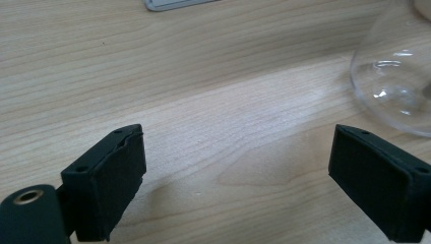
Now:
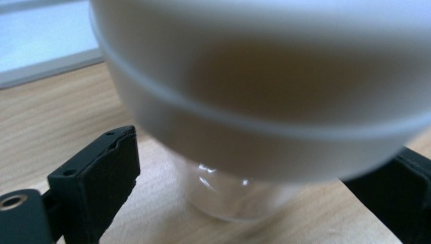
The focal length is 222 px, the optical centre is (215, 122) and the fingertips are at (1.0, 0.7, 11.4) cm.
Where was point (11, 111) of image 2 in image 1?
[167, 32]
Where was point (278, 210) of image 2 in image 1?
out of view
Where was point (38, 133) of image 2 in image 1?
[195, 52]
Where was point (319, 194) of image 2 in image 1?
out of view
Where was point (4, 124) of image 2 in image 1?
[158, 43]
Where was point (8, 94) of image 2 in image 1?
[164, 16]
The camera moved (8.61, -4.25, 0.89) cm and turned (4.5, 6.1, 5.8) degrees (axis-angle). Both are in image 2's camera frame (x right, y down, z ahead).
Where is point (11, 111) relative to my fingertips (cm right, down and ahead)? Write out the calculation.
In image 1: (167, 32)
Lens distortion: small
Without the rotation = (167, 32) rotated by (-4.5, -6.1, -5.8) degrees = (135, 56)
Disparity in x = 135 − 11 = 124 px
Pixels from centre = 135 − 215 = -80 px
Depth = (focal length × move right − pixels from centre × move ahead) ÷ disparity = (222 × 8.61 − (-80) × 0.89) ÷ 124 = (1911.42 − (-71.2)) ÷ 124 = 1982.62 ÷ 124 = 16.0 cm
Right of the camera ≈ -14.9 cm
Down from the camera ≈ -0.8 cm
From the fingertips = (right, down, depth) − fingertips = (-14.9, -0.8, 16.0) − (1.0, 0.7, 11.4) = (-15.9, -1.5, 4.6) cm
Would closing now pinch that exact spot? no
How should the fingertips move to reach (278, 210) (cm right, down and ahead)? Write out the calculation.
In image 1: out of view, so can't triangulate
Estimated depth ≈ 12.3 cm
Right of the camera = (x − centre x) × depth ÷ focal length = (278 − 215) × 12.3 ÷ 222 = 3.5 cm
Down from the camera = (y − centre y) × depth ÷ focal length = (210 − 122) × 12.3 ÷ 222 = 4.9 cm
From the fingertips = (right, down, depth) − fingertips = (3.5, 4.9, 12.3) − (1.0, 0.7, 11.4) = (2.5, 4.2, 0.9) cm
Would closing now pinch that exact spot? no
